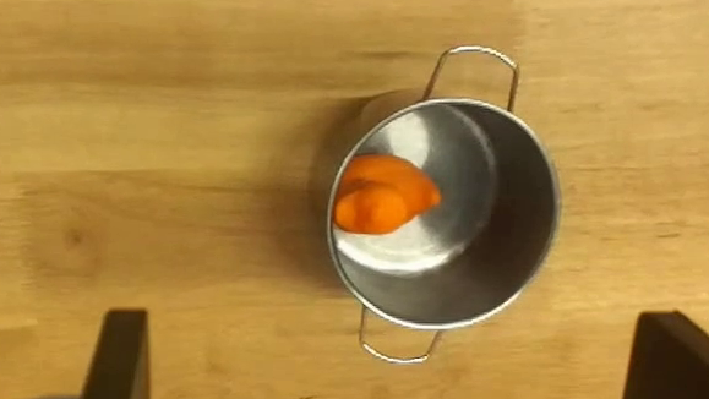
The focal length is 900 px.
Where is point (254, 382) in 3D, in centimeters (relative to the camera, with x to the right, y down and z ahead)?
(-5.0, 9.2, 44.4)

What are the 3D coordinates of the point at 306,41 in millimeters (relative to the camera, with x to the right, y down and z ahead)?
(-22, -72, 412)

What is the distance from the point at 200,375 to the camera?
1.437 ft

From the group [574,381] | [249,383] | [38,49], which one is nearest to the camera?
[38,49]

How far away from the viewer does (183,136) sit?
41.1 centimetres

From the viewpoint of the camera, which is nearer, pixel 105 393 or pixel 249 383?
pixel 105 393

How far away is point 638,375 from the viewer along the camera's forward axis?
16.6cm

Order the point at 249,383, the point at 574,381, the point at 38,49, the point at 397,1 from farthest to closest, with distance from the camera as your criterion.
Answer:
1. the point at 574,381
2. the point at 249,383
3. the point at 397,1
4. the point at 38,49

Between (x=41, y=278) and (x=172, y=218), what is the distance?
2.75 inches

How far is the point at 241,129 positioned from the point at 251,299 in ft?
0.274

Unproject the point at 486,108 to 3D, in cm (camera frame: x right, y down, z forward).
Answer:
(5.1, -3.6, 37.3)

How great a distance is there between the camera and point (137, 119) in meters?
0.405

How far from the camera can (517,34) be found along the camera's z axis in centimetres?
42.9

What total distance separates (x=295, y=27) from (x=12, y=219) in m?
0.159

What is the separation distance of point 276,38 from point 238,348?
0.494 feet

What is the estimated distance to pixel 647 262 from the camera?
466 mm

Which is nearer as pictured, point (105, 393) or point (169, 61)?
point (105, 393)

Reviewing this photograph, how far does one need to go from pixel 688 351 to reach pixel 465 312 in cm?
24.6

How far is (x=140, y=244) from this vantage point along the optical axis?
1.372ft

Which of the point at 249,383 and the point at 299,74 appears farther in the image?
the point at 249,383

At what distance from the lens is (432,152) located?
427 millimetres

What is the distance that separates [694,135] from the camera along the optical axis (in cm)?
45.5
